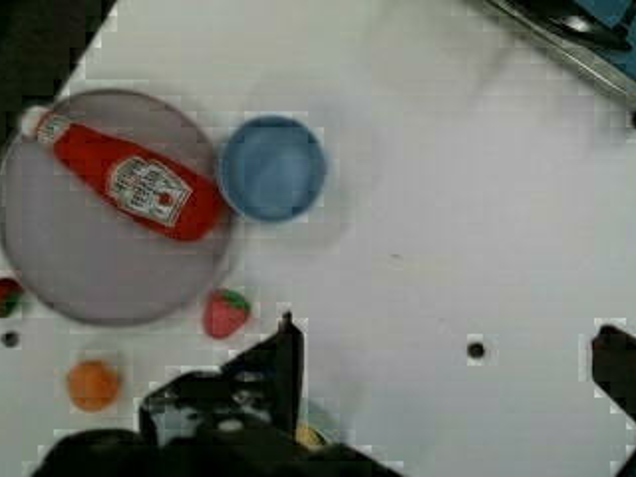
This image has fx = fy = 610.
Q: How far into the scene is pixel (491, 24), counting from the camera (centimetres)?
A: about 65.0 centimetres
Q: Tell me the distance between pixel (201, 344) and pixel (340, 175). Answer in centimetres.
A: about 22.5 centimetres
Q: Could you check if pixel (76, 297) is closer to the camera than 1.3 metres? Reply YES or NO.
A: YES
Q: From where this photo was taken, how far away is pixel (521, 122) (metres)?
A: about 0.648 metres
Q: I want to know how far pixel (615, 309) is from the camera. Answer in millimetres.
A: about 650 millimetres
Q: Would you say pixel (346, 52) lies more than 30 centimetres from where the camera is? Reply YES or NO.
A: YES
